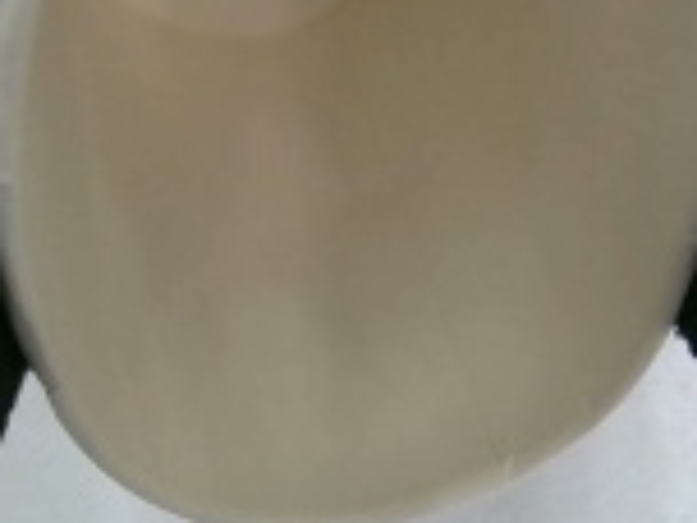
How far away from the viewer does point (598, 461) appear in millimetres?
240

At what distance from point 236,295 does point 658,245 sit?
0.165ft

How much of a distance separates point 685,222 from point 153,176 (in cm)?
6.5

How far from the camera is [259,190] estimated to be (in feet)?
0.47

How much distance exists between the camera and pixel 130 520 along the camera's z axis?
215 millimetres

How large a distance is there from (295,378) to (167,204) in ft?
0.09

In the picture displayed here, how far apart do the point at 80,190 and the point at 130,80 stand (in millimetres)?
39

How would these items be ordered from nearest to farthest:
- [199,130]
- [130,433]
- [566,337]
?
[130,433], [566,337], [199,130]

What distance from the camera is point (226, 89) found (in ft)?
0.51

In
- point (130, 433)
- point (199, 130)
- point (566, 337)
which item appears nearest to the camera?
point (130, 433)

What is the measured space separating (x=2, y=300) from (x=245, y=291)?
1.60 inches

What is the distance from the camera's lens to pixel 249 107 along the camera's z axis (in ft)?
0.51

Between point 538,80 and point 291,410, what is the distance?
50 millimetres

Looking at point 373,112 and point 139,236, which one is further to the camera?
point 373,112

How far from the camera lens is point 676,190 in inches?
4.13

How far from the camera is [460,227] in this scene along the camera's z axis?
0.14 metres

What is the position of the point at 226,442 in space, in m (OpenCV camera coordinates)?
(-0.013, 0.019, 0.108)

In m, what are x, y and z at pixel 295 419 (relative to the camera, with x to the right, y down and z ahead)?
(-0.006, 0.018, 0.116)

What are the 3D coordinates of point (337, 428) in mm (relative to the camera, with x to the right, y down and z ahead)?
(-2, 19, 117)

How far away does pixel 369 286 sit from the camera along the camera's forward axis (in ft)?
0.44

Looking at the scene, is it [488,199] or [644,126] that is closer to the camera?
[644,126]

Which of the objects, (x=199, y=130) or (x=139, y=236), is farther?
(x=199, y=130)

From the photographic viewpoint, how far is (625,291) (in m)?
0.11
